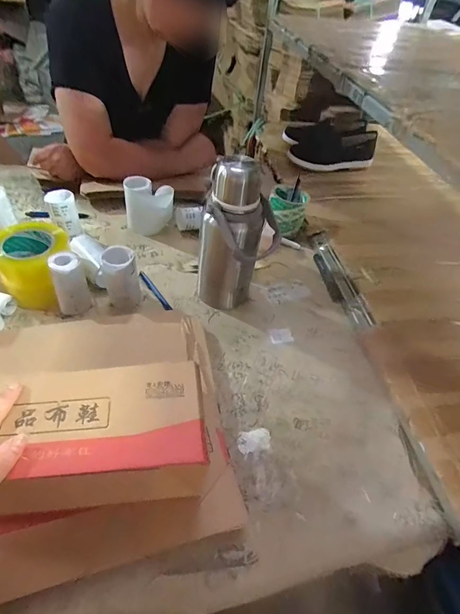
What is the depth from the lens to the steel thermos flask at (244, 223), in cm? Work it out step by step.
Edge pixels: (237, 154), (228, 310)
True span across the line of sight ≈ 25.5 cm
Span in the image = √((237 − 228)² + (310 − 154)²) = 156 px
Focal length ≈ 350 px
Distance = focal length × true span ÷ span in the image = 350 × 25.5 ÷ 156 = 57.2 cm
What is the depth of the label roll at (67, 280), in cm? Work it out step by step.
Edge pixels: (61, 252), (79, 316)
True span across the line of sight ≈ 10.9 cm
Span in the image = √((79 − 61)² + (316 − 252)²) = 66 px
Distance = focal length × true span ÷ span in the image = 350 × 10.9 ÷ 66 = 57.8 cm
